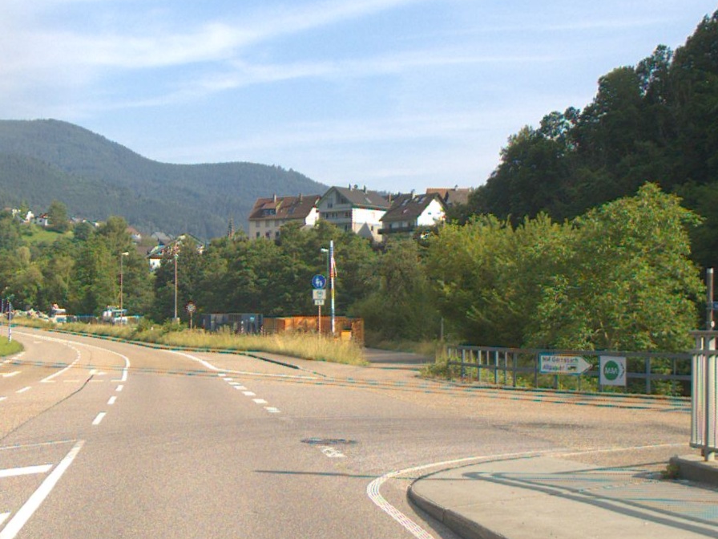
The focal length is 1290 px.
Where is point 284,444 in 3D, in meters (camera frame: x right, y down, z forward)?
(-0.97, 2.19, 16.87)

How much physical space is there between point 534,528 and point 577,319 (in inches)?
1507

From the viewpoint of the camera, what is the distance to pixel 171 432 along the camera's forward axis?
18.5 metres

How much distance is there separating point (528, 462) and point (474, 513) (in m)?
5.52

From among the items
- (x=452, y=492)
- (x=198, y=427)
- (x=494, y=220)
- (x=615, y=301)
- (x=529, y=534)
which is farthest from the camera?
(x=494, y=220)

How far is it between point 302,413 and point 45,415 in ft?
15.1

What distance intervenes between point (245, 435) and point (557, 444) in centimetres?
429

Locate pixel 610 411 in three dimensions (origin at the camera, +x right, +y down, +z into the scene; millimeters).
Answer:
(4872, 2654, 25903)

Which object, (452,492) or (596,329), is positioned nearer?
(452,492)

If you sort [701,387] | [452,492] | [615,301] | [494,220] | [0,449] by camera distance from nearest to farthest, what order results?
[452,492] → [701,387] → [0,449] → [615,301] → [494,220]

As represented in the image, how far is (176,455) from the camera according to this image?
15347 millimetres

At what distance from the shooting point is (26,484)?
40.4 feet

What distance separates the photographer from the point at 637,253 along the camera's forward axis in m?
48.4

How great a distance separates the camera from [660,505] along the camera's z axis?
1005 centimetres

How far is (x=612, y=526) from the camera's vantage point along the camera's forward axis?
901 centimetres

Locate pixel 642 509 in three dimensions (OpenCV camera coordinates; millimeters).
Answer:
(2079, 1697, 9818)

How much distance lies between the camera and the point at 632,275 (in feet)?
162

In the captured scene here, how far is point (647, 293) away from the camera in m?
48.8

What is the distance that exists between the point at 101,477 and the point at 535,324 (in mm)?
37069

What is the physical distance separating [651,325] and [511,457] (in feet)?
111

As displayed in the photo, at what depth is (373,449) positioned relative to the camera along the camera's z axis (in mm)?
16449

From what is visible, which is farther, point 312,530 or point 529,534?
point 312,530

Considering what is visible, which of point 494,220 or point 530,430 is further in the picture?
point 494,220
